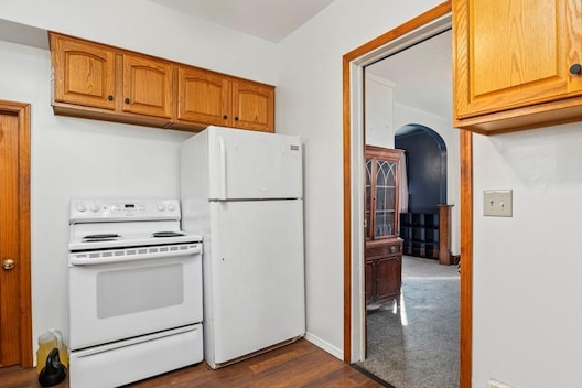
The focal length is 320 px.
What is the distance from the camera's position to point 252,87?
3.10m

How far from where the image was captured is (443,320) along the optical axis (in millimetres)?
3143

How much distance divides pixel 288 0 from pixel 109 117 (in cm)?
165

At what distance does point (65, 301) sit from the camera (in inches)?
97.5

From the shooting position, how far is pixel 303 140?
2.87 metres

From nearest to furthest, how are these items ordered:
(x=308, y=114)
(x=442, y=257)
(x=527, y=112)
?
(x=527, y=112) → (x=308, y=114) → (x=442, y=257)

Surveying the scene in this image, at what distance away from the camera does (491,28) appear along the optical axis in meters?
1.26

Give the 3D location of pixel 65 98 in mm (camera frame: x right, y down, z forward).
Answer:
(-1520, -639, 2285)

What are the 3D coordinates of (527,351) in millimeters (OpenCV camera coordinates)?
(1096, 729, 1418)

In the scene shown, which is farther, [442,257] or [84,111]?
[442,257]

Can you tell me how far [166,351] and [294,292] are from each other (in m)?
1.04

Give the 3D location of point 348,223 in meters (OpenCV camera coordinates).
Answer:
(0.44, 0.22, 2.39)

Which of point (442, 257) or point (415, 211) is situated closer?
point (442, 257)

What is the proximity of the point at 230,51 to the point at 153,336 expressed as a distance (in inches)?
95.6

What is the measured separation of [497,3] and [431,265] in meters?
5.54

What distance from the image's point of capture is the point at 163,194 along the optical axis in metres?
2.86

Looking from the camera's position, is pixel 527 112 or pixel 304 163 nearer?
pixel 527 112

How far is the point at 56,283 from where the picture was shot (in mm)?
2455

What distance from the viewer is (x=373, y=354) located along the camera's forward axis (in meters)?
2.47

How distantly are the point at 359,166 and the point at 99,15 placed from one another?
2166 millimetres

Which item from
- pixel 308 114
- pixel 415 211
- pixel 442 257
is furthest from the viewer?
pixel 415 211

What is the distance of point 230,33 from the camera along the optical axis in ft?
9.89

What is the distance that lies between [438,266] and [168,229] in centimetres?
505
